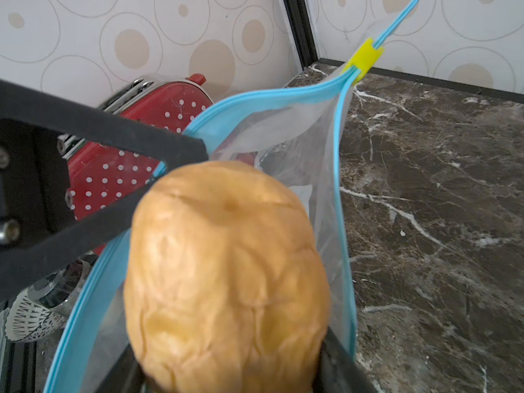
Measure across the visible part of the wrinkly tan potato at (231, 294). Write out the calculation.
Physical size ≈ 5.4 cm
Opposite edges: (123, 294), (329, 294)
Size in pixels = 329 − 123 = 206 px
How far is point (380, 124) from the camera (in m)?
0.407
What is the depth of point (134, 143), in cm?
9.4
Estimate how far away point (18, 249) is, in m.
0.084
